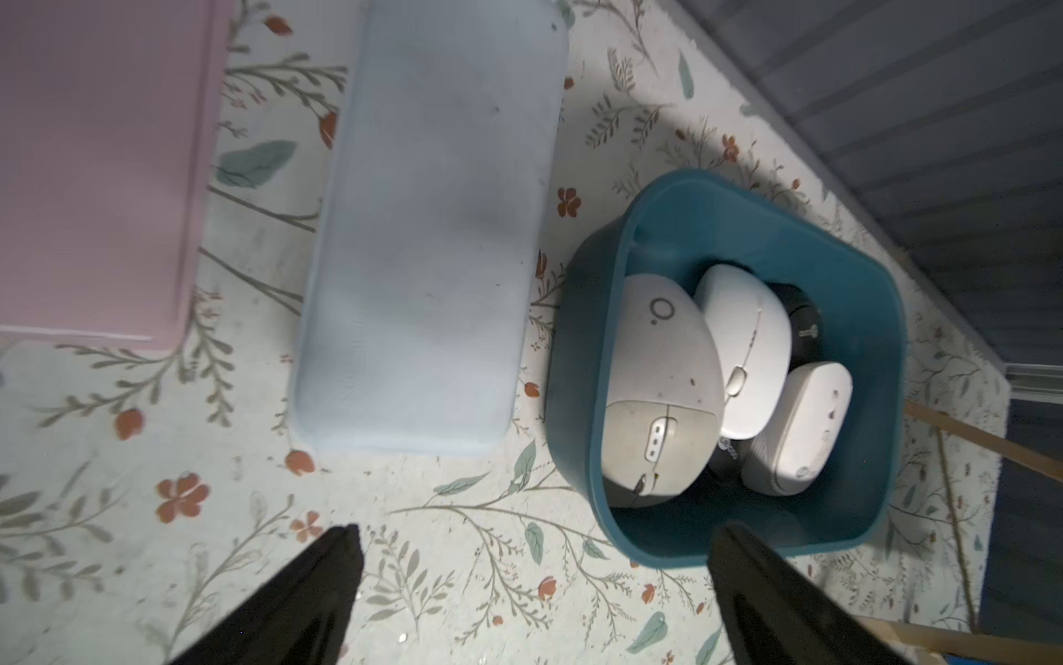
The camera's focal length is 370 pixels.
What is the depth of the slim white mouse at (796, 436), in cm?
23.4
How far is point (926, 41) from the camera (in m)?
0.24
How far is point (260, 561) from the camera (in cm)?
15.2
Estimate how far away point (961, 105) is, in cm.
26.9
